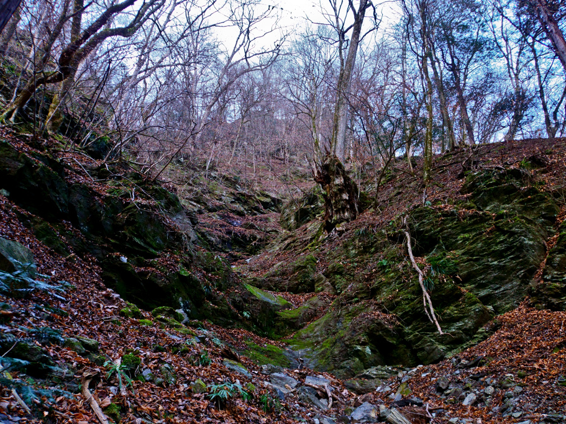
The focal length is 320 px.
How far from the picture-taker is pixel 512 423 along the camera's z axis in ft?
12.7

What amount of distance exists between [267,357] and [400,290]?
3.60 meters

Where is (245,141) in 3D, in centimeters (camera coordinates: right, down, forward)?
(-322, -610, 2796)

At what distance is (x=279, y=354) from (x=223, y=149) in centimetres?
1989

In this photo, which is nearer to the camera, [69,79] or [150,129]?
[69,79]

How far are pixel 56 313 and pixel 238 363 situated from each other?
2918mm

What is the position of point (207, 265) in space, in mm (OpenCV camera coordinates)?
(-2003, 1428, 8627)

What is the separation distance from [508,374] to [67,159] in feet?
30.4

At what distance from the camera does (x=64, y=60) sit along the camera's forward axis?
779 centimetres

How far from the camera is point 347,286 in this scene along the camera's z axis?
954cm

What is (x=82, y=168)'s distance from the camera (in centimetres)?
713

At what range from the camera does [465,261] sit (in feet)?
24.5

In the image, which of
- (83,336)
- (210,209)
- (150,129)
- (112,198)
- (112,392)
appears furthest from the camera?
(210,209)

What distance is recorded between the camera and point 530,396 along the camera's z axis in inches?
162

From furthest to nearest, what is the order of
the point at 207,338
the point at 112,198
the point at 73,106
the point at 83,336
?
the point at 73,106
the point at 112,198
the point at 207,338
the point at 83,336

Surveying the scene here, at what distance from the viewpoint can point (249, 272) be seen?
1409 centimetres

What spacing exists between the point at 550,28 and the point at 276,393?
49.3 feet

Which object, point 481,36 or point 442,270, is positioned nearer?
point 442,270

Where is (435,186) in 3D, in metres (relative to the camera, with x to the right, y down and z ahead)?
(5.33, -0.89, 11.06)

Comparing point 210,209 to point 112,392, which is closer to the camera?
point 112,392

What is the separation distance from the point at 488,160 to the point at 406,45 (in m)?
8.69

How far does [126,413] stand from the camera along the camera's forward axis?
9.04 feet

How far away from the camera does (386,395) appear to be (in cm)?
580
